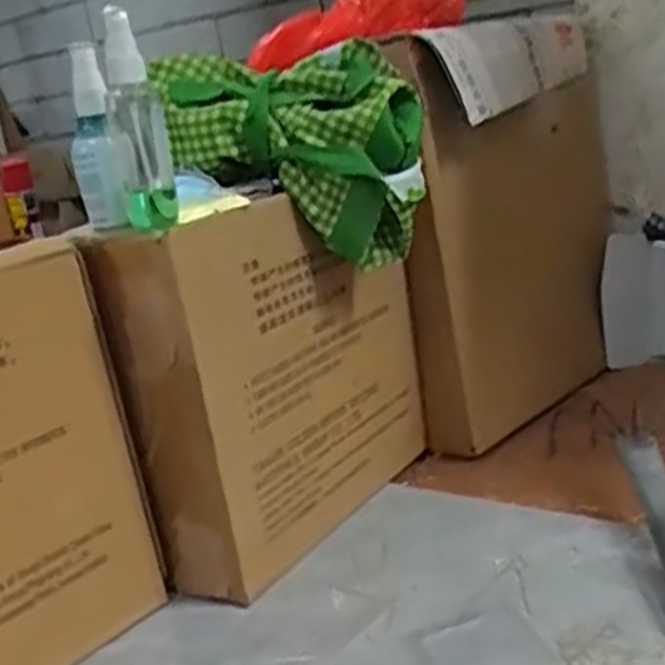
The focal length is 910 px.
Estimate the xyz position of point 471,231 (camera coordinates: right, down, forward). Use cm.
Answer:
(12.7, -9.3, 82.7)

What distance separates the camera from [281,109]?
0.692 m

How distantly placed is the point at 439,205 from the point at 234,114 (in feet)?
0.655

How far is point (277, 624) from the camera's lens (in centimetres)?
63.2

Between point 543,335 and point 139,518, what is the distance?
1.533 ft

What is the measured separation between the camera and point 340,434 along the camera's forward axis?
2.464 ft

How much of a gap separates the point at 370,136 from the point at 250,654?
373 millimetres

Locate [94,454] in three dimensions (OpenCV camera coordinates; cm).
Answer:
(-16.2, 8.3, 62.7)

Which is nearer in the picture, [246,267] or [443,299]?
[246,267]

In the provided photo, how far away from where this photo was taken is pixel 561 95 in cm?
94.0

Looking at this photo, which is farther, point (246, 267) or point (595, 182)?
point (595, 182)

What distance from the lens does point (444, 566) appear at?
2.184ft

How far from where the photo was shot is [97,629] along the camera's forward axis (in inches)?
25.01

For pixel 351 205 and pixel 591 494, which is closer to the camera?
pixel 351 205

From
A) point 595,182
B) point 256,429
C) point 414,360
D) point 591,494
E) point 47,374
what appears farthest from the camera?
point 595,182

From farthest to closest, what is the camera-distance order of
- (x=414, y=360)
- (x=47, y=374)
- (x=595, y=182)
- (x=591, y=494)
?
1. (x=595, y=182)
2. (x=414, y=360)
3. (x=591, y=494)
4. (x=47, y=374)

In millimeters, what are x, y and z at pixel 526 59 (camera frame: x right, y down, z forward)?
(185, -261, 862)

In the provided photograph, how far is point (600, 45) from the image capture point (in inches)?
40.09

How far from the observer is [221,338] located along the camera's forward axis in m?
0.622

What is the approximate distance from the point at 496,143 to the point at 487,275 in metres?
0.124

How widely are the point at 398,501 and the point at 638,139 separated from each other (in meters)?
0.538

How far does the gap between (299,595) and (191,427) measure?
0.149 m

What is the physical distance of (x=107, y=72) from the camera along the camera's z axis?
59.7 cm
